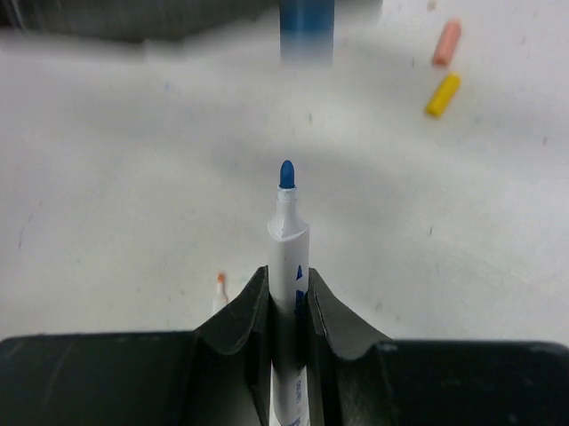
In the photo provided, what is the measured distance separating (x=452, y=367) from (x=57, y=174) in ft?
1.49

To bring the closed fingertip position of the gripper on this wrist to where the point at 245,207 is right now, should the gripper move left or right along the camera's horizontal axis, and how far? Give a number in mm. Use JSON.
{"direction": "left", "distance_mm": 38}

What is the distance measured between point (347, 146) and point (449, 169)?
7.7 centimetres

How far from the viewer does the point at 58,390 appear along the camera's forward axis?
0.03 metres

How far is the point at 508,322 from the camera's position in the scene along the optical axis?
0.735 ft

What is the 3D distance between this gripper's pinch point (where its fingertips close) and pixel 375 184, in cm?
14.0

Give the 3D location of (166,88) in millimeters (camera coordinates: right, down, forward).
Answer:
(-125, -131, 348)

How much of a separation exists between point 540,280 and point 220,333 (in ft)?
0.74

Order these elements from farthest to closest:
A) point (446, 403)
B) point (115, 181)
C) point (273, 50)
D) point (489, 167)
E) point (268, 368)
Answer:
point (115, 181) > point (273, 50) > point (489, 167) > point (268, 368) > point (446, 403)

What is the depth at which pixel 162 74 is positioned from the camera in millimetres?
353

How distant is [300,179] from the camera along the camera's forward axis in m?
0.29

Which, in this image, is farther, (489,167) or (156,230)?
(156,230)

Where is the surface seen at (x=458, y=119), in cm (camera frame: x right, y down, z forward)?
(12.0, -7.2, 25.1)

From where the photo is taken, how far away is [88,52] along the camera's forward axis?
0.40 metres

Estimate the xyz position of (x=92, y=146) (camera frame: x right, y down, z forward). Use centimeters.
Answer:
(-21.4, -7.7, 37.4)

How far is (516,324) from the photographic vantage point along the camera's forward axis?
0.22 metres

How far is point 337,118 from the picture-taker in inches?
11.11

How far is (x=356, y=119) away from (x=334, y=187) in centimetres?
5.7

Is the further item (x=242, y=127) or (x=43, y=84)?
(x=43, y=84)

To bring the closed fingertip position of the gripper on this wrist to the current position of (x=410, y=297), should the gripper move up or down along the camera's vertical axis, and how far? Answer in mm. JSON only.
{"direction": "down", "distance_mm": 38}

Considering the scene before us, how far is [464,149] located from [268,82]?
0.17 meters

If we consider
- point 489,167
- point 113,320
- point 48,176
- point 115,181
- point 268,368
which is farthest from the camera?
point 48,176

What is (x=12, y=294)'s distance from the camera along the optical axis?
38.7cm

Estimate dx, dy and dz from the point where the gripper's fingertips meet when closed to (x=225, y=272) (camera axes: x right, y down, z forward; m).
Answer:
(-0.055, 0.028, 0.150)

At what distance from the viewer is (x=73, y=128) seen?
1.274 ft

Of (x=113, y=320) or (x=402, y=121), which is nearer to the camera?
(x=402, y=121)

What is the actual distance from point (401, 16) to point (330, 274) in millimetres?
212
